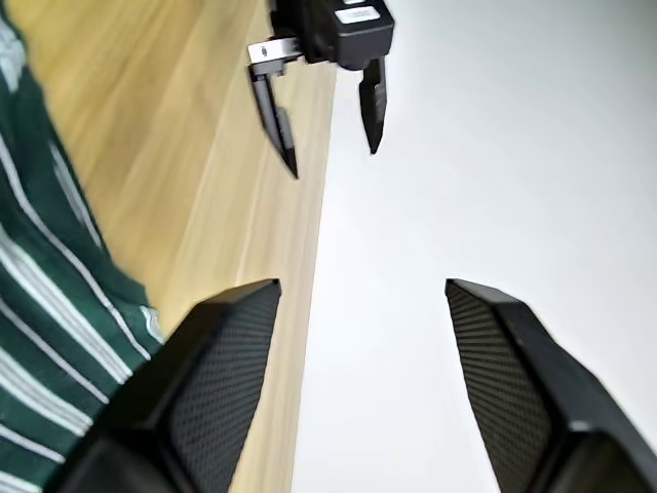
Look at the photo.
Pixel <23, 91> closer than 7 cm to the lens?

no

Pixel <38, 91> closer than 10 cm to the lens?

no

Pixel <264, 104> closer than 40 cm to the lens?

yes

Pixel <469, 300> closer than 20 cm to the lens?

yes

Pixel <520, 466> closer than 3.8 cm to the lens?

no

Pixel <271, 72> closer than 50 cm to the lens?

yes

